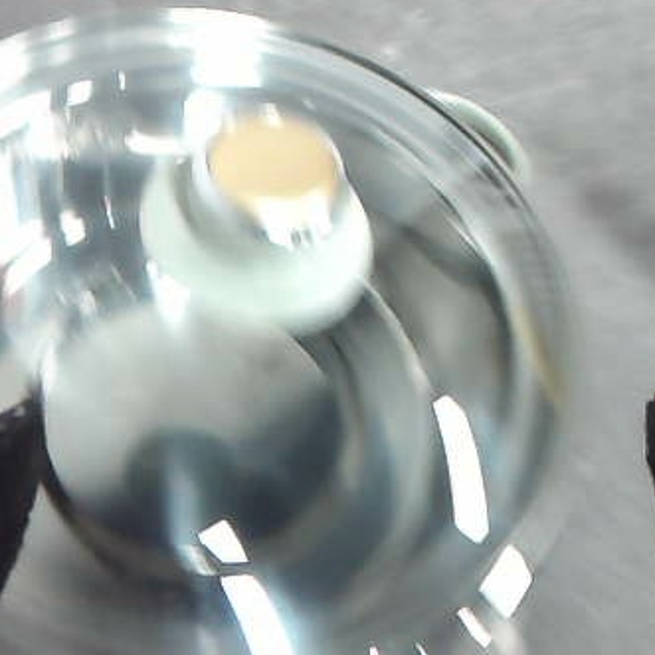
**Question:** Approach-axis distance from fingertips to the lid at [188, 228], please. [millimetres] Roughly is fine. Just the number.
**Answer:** 133

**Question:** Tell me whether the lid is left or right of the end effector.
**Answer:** left

